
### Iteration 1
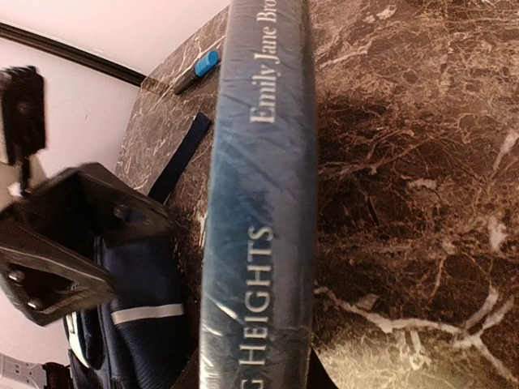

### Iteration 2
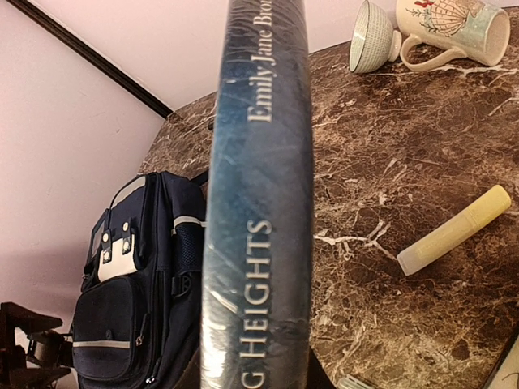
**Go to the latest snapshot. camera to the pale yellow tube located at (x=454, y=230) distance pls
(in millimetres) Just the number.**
192

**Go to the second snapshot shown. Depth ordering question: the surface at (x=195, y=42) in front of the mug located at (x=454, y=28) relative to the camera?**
No.

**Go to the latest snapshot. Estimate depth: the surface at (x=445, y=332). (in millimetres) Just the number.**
169

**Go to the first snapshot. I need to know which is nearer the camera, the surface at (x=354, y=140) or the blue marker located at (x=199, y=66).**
surface at (x=354, y=140)

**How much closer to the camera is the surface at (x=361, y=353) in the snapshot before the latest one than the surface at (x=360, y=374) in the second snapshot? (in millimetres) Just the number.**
72

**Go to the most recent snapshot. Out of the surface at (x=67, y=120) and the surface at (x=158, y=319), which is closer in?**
surface at (x=158, y=319)

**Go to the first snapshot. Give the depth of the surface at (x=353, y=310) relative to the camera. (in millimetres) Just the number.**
137

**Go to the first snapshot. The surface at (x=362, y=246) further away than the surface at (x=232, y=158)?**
Yes.

